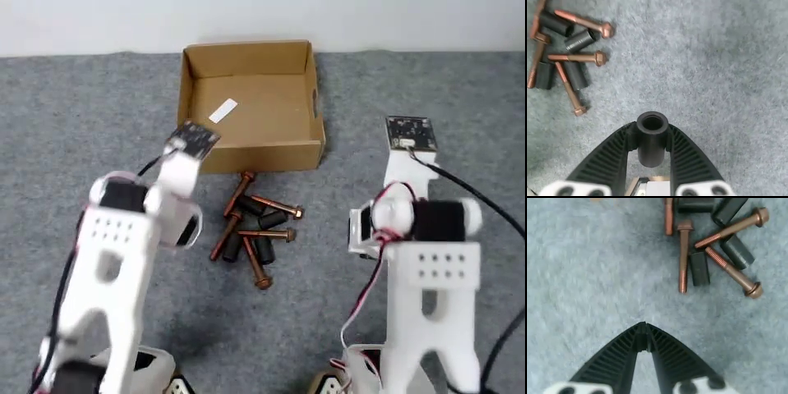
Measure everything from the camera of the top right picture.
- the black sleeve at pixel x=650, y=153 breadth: 1.8 cm.
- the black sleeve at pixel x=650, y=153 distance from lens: 12.4 cm.
